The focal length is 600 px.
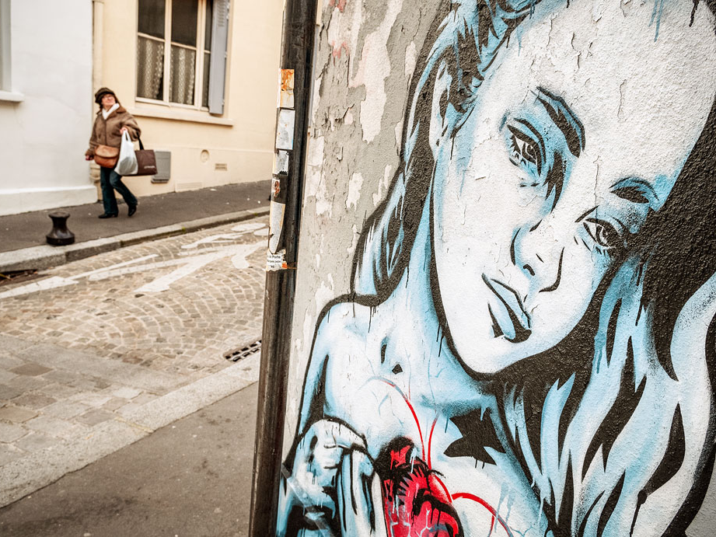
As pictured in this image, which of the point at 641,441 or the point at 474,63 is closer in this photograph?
the point at 641,441

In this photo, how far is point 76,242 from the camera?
25.3 feet

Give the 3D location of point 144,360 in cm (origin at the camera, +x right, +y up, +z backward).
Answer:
(-175, -76, -499)

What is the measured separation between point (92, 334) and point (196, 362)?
112 centimetres

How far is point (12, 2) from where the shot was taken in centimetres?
824

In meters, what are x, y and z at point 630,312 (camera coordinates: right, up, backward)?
(0.64, -0.10, -1.39)

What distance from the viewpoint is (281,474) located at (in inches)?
108

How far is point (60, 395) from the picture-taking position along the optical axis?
4.34m

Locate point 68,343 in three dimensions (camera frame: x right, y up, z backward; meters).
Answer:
(-2.47, -0.64, -5.21)

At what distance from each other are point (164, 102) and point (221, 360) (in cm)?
730

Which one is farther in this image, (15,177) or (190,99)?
(190,99)

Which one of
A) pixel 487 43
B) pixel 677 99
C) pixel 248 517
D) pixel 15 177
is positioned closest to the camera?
pixel 677 99

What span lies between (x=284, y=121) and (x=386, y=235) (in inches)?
23.2

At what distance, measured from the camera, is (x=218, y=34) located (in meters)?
11.4

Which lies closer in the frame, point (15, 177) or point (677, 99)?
point (677, 99)

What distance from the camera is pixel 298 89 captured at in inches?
87.7

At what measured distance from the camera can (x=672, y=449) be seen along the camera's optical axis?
133cm

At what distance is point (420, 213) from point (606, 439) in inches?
34.5

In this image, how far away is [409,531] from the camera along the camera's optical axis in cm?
208

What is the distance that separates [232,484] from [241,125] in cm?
995

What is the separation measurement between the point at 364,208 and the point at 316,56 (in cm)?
68

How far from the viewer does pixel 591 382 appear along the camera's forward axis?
4.84ft

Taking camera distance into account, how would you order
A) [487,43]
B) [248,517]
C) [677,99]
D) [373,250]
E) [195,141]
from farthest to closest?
[195,141], [248,517], [373,250], [487,43], [677,99]
